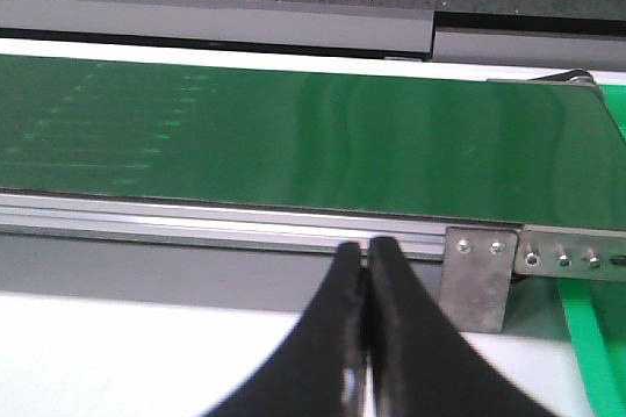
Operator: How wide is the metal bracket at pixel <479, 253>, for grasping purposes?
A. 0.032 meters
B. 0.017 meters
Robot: A.
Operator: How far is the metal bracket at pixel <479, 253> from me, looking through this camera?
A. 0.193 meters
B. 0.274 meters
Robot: B.
